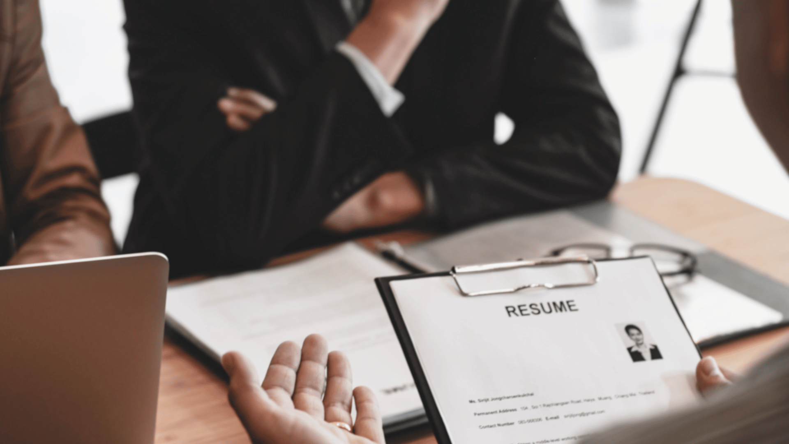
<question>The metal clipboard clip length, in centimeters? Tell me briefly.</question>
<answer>About 10.4 centimetres.</answer>
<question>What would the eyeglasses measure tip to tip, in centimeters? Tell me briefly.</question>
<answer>It's about 13.3 centimetres long.</answer>
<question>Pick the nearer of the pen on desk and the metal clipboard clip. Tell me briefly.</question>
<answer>the metal clipboard clip</answer>
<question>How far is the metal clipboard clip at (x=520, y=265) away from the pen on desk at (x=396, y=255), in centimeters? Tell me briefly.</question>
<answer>About 22.0 centimetres.</answer>
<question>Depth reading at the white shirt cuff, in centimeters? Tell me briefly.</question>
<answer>I'd say 104.2 centimetres.</answer>
